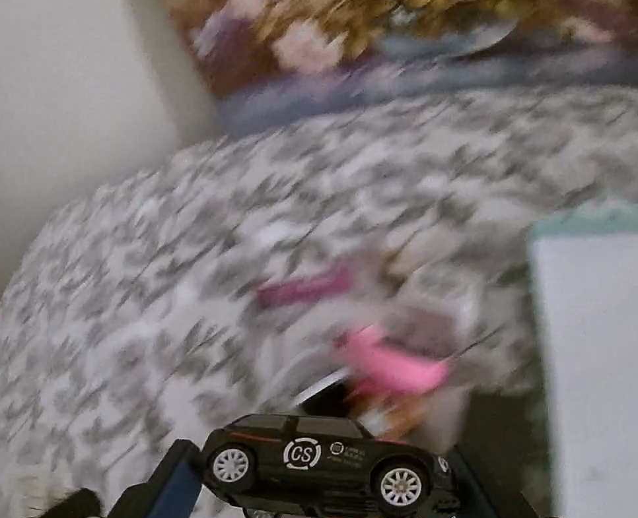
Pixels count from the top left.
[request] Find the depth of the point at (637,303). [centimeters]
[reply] about 21 centimeters
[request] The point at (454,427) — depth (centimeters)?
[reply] about 21 centimeters
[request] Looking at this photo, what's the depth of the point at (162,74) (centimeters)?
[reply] about 57 centimeters
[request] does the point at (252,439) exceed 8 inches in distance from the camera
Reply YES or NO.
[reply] NO
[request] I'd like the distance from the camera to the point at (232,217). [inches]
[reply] about 17 inches
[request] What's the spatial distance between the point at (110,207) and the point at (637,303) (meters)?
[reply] about 0.68 meters
